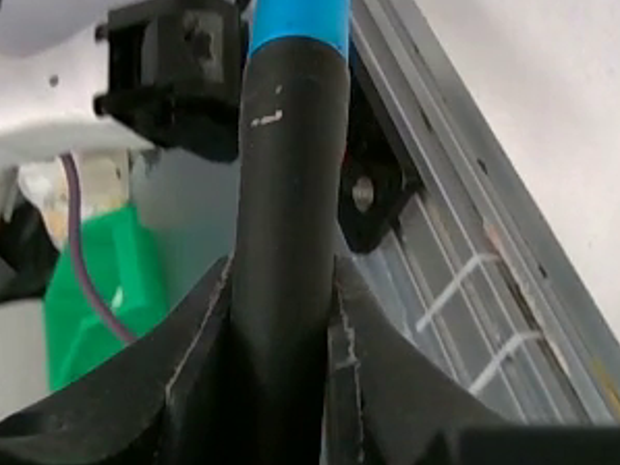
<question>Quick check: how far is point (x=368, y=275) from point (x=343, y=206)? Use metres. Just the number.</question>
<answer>0.045</answer>
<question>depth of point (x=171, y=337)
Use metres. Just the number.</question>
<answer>0.106</answer>
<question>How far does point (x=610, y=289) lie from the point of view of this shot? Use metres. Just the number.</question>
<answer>0.327</answer>
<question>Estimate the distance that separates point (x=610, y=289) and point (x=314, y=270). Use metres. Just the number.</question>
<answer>0.245</answer>
